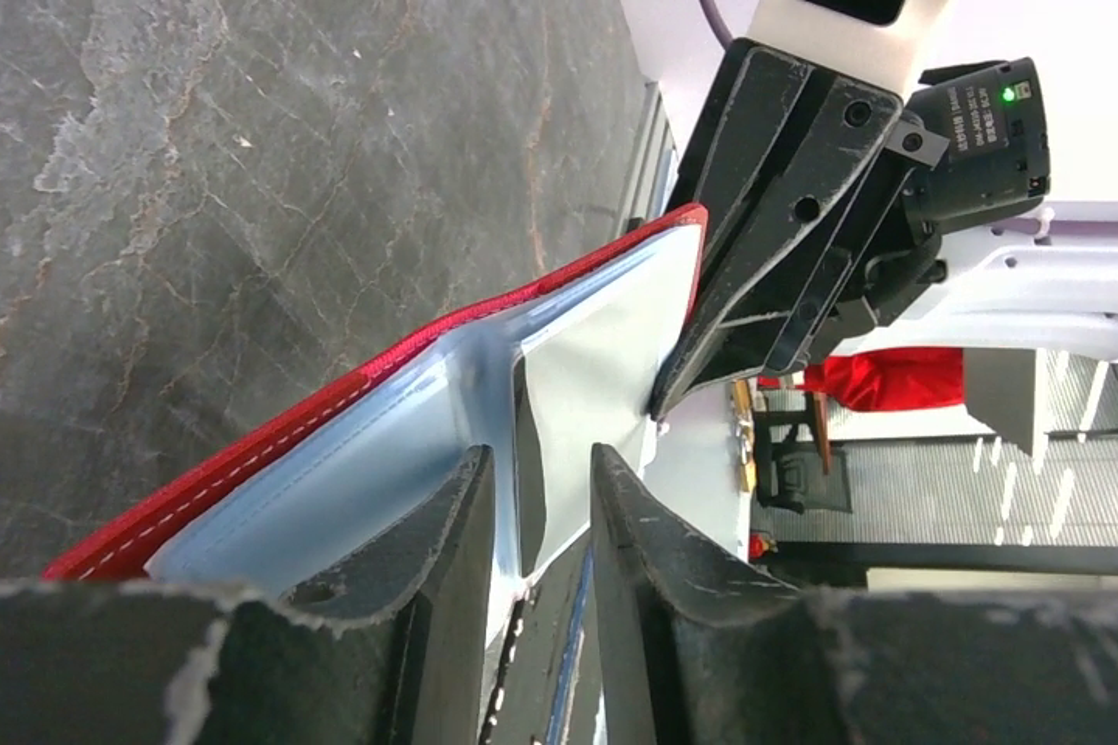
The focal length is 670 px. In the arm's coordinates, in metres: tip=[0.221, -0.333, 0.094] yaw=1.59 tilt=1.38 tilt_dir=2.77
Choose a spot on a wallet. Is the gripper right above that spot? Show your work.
Wallet: at (522, 376)
Spot straight below the gripper: (263, 479)
Error right in the image: about -0.009 m, ignoring height (the point only appears right of the landing spot because of the viewpoint)
Error up in the image: about 0.017 m
Image right, in the arm's axes = (cos(yaw), sin(yaw)) = (cos(1.59), sin(1.59)) = (-0.019, 1.000)
Image up, in the arm's axes = (-sin(yaw), cos(yaw)) = (-1.000, -0.019)
Move = error right * image right + error up * image up = -0.009 * (-0.019, 1.000) + 0.017 * (-1.000, -0.019) = (-0.017, -0.009) m
Goal = tip + move = (0.221, -0.333) + (-0.017, -0.009) = (0.204, -0.342) m
Length of the move = sqrt((-0.017)^2 + (-0.009)^2) = 0.019 m
Lined up (within 0.02 m)? 0.019 < 0.02, so yes
